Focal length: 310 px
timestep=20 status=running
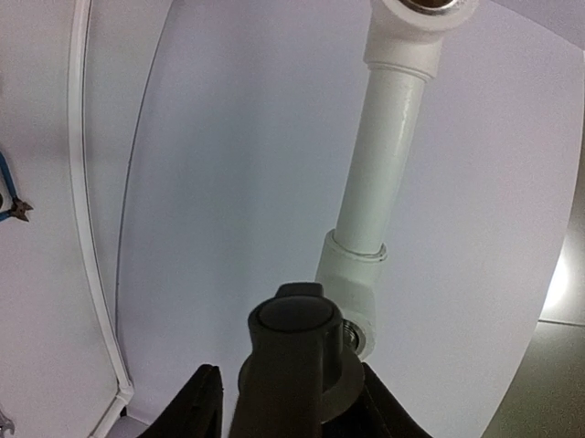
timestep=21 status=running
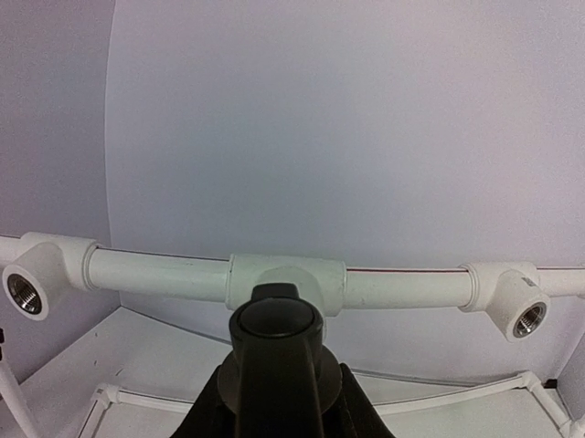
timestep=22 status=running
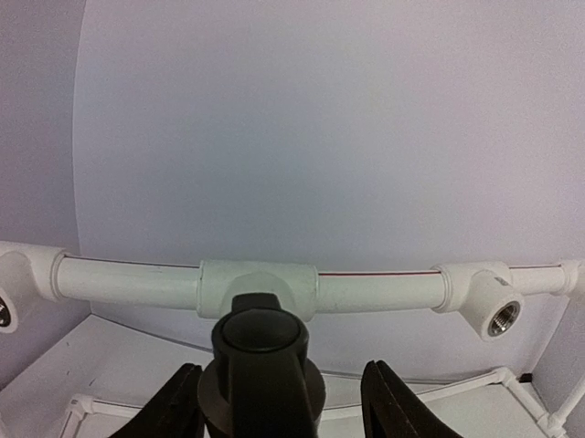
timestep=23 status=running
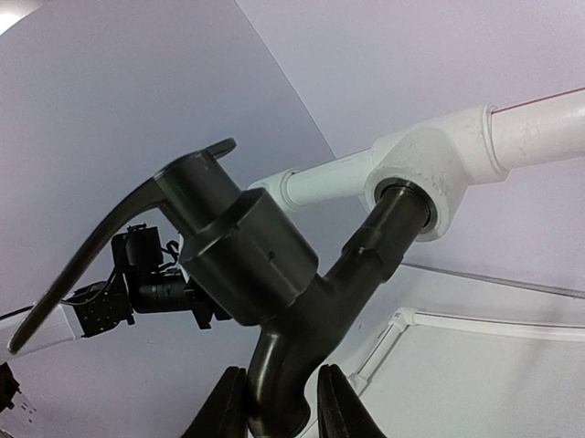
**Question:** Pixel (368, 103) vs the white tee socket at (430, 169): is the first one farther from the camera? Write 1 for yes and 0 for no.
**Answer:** 1

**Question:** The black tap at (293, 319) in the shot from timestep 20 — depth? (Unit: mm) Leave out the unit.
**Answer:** 78

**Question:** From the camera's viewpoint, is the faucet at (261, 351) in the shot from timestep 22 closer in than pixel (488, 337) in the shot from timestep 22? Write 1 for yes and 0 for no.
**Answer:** 1

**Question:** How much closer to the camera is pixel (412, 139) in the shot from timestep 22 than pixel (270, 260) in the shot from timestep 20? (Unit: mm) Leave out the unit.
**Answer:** 83

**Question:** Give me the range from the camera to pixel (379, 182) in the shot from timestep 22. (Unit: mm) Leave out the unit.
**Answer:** 503

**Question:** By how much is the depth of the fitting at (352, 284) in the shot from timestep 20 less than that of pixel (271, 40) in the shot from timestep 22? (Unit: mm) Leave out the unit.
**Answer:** 316

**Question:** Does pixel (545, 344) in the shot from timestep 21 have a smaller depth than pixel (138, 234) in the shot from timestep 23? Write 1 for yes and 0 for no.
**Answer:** 0

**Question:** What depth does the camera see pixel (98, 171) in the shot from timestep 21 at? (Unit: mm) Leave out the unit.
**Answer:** 619

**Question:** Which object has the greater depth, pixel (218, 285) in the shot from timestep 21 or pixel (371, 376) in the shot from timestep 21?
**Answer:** pixel (371, 376) in the shot from timestep 21

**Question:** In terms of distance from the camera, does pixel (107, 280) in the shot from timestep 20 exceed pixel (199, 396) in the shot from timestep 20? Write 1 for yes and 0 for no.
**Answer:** 1

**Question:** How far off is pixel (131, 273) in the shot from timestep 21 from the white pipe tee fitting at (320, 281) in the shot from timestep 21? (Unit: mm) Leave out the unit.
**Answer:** 106

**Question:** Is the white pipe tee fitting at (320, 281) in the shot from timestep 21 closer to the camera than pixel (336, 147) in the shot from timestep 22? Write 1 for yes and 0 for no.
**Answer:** 1

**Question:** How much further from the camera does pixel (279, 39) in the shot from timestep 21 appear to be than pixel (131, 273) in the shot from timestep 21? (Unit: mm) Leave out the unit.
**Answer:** 316

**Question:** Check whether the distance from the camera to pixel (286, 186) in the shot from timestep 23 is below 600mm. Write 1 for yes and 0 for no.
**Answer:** 1

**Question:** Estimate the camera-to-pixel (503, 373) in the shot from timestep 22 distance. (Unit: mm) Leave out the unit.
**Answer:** 542

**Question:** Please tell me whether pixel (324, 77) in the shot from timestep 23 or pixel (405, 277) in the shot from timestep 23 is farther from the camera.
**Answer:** pixel (405, 277) in the shot from timestep 23

